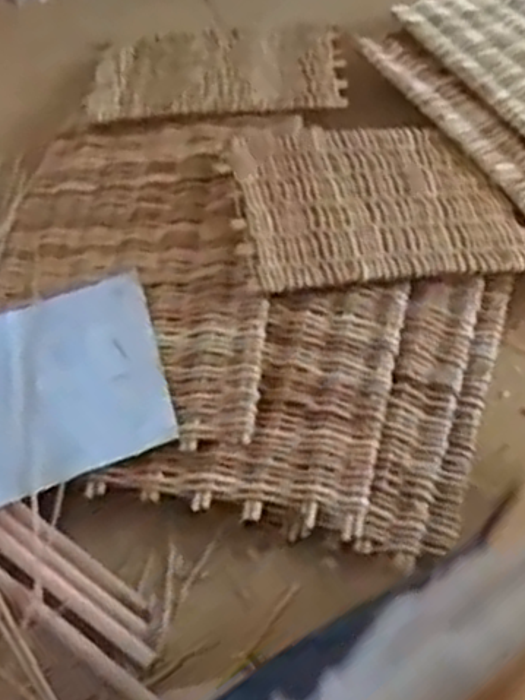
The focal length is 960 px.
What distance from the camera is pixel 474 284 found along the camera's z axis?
108.2 cm

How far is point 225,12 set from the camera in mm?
1580

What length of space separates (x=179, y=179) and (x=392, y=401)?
0.385 m

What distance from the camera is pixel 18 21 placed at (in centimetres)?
155.3

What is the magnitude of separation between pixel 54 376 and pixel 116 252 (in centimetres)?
17.3

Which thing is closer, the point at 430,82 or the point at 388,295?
the point at 388,295

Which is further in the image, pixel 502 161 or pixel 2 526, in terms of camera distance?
pixel 502 161

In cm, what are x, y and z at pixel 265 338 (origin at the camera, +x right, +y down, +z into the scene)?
(0.4, -1.4, 102.5)

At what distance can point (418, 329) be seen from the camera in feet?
3.456

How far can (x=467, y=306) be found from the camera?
1.072m

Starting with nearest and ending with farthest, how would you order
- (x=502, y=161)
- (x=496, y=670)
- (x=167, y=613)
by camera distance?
(x=496, y=670)
(x=167, y=613)
(x=502, y=161)

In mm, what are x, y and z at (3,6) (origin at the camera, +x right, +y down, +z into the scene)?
(-413, -547, 1513)

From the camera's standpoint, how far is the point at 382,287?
3.456ft

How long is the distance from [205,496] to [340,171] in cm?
41.2

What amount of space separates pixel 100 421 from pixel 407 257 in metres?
0.371

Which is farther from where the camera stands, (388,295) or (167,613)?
(388,295)

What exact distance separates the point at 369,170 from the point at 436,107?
0.564 ft

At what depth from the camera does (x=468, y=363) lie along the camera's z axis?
3.432ft

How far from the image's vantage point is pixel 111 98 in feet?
4.189

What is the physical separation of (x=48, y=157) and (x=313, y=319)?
44.0 centimetres

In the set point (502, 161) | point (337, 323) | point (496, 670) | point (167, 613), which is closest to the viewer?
point (496, 670)

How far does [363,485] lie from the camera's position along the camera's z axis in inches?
37.22

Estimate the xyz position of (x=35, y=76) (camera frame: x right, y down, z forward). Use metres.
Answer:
(-0.390, -0.472, 1.648)
